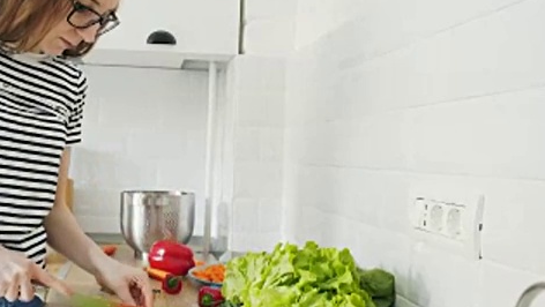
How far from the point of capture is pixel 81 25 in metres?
1.04

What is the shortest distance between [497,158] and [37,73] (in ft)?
2.42

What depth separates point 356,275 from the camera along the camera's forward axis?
1074 mm

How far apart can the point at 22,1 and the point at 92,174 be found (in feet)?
3.73

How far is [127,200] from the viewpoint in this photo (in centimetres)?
174

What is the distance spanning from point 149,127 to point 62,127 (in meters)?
0.96

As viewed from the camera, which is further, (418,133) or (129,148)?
(129,148)

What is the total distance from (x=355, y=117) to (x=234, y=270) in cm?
41

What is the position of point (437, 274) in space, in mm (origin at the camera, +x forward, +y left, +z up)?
(996, -247, -186)

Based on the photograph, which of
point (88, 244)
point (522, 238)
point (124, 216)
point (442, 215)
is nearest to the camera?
point (522, 238)

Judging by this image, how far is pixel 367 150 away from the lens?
1.27 m

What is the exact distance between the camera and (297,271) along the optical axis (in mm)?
985

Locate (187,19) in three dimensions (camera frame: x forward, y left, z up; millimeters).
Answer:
(1786, 246, 383)

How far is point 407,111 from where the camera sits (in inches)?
43.6

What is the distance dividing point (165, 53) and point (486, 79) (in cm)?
110

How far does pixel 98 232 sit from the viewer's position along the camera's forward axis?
80.2 inches

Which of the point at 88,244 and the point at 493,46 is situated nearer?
the point at 493,46

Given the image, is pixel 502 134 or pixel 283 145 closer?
pixel 502 134

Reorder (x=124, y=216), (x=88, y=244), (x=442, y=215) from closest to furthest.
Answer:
(x=442, y=215)
(x=88, y=244)
(x=124, y=216)

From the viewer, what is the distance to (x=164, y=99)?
2.07 m

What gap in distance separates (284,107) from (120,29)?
0.53 m

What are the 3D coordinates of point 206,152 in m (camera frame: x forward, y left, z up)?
(2.11, 0.23, 0.00)

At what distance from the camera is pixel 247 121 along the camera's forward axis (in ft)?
6.17
